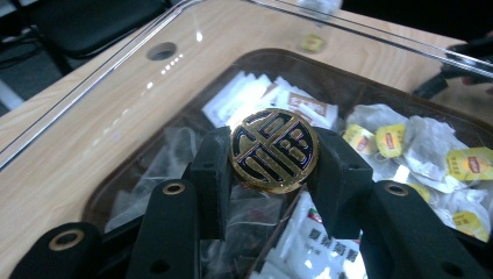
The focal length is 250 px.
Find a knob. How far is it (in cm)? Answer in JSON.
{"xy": [273, 150], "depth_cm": 9.2}
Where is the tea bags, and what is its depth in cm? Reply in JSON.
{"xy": [408, 144], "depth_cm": 21.5}
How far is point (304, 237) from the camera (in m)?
0.178
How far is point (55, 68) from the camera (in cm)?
137.4
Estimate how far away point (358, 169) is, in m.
0.073
